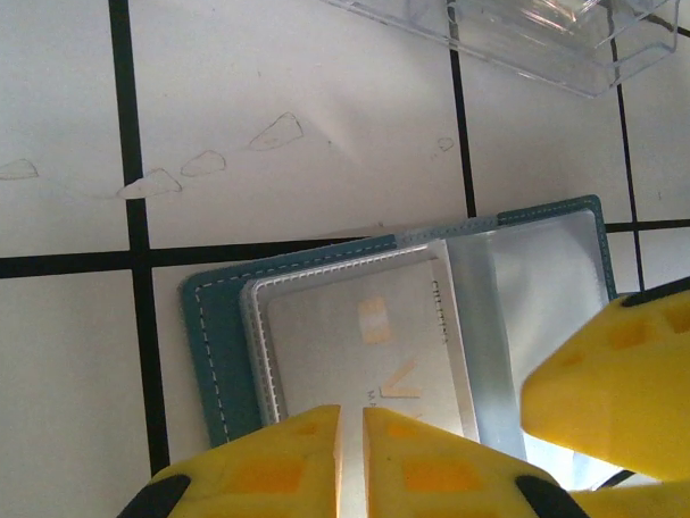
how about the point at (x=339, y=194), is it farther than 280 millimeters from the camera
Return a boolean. false
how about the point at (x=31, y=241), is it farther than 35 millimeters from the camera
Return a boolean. true
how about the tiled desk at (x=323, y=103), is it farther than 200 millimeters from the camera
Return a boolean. false
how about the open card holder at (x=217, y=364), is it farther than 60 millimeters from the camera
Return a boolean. true
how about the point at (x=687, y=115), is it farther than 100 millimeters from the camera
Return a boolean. true
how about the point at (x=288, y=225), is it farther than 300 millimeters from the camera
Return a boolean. false
